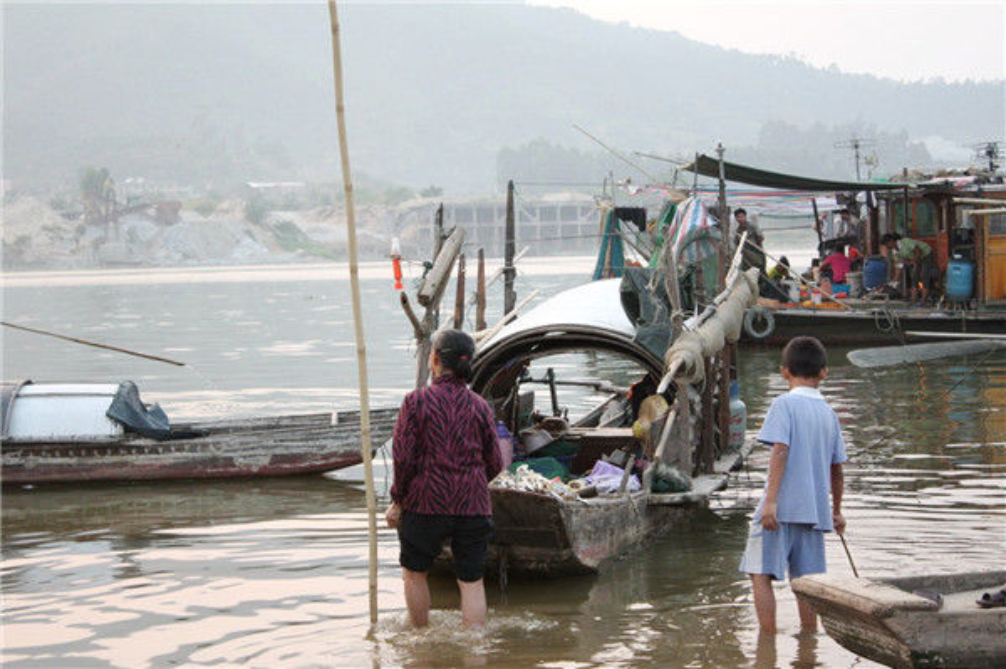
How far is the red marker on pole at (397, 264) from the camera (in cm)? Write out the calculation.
Edge pixels: (394, 237), (400, 290)
Actual span ≈ 31.1 cm
Apparent span = √((400 - 394)² + (290 - 237)²) = 53 px
Focal length ≈ 1300 px
Depth = focal length × actual span / apparent span = 1300 × 31.1 / 53 = 762.8 cm
